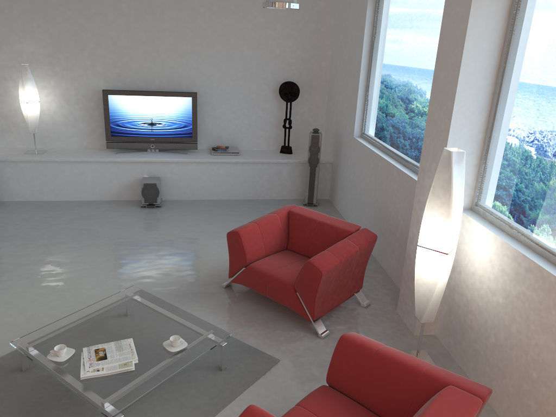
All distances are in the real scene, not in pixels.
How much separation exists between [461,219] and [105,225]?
4461mm

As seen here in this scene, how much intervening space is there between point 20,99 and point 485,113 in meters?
6.11

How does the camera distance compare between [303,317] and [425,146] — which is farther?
[303,317]

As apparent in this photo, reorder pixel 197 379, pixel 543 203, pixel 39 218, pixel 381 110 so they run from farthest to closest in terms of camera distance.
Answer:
pixel 39 218 → pixel 381 110 → pixel 197 379 → pixel 543 203

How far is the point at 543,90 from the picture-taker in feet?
10.3

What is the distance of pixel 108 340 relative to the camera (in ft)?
11.6

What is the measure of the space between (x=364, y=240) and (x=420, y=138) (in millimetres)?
1240

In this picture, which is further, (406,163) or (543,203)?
(406,163)

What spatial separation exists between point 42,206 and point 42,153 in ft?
2.64

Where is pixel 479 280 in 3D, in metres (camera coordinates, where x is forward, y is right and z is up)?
(3.64, 1.52, -0.54)

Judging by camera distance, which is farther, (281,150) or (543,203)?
(281,150)

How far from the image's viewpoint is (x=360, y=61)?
622 centimetres

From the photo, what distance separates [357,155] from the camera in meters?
6.36

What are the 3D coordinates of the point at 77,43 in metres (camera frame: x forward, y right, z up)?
(6.92, -2.88, 2.38)

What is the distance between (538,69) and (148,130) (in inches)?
217

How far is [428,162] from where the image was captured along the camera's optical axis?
4.00 meters

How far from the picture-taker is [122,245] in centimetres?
576

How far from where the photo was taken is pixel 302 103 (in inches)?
305

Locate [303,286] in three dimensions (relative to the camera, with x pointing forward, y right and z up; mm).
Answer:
(4147, 222, -671)

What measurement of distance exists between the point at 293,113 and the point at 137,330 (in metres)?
4.97

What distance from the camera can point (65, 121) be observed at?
7264 millimetres

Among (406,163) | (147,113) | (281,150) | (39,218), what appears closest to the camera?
(406,163)

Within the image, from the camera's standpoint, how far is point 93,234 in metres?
5.99
